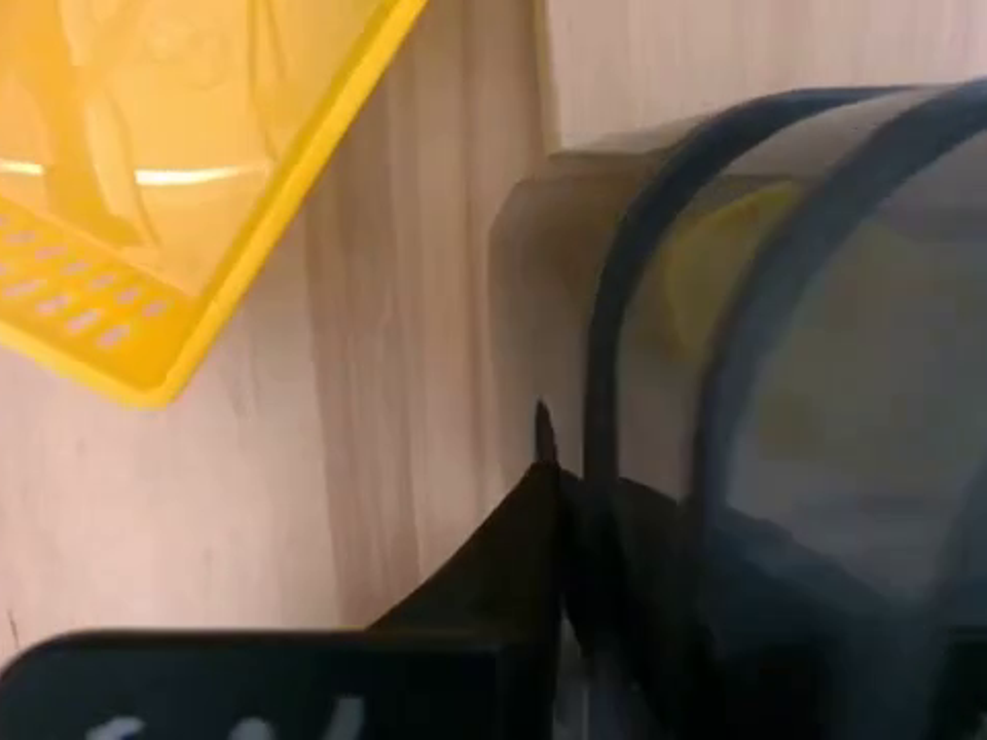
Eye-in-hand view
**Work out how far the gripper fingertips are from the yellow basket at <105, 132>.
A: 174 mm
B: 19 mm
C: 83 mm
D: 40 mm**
A: 174 mm

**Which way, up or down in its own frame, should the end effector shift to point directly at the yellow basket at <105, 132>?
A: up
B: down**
A: up

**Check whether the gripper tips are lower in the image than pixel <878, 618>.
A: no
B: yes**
A: no

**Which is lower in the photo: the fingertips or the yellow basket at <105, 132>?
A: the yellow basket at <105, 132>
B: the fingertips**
B: the fingertips

